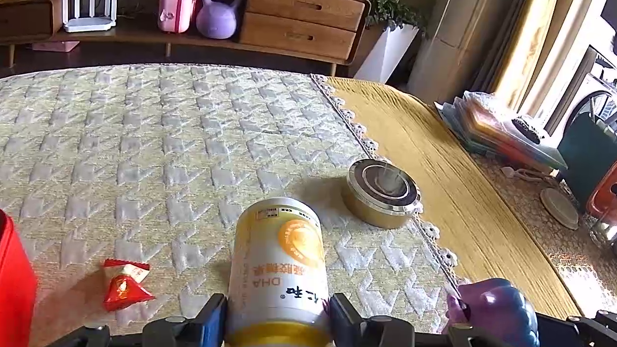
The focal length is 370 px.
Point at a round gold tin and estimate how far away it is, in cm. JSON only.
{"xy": [383, 193], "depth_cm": 33.4}
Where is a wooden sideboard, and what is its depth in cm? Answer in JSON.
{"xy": [302, 18], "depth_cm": 140.3}
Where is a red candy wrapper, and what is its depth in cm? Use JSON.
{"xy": [125, 284], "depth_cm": 21.1}
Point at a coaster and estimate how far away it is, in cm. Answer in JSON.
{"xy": [561, 208], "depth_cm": 44.6}
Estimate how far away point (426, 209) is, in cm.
36.9
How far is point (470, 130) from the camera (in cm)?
50.3
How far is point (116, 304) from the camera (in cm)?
21.0
